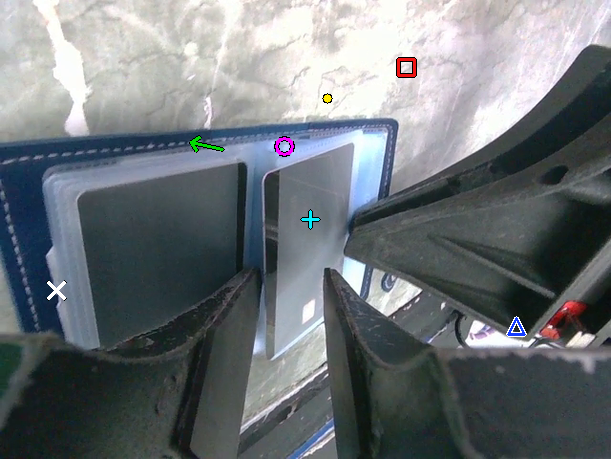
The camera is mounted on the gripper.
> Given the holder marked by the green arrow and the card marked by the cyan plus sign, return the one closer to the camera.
the holder
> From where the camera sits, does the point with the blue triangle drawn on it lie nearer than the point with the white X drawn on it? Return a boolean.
false
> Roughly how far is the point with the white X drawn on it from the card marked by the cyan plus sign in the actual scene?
4 inches
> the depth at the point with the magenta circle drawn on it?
5 inches
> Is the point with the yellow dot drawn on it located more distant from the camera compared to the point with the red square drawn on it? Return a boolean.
false
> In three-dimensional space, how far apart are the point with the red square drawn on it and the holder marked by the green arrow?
4 inches
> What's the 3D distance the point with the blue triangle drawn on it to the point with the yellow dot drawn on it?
5 inches
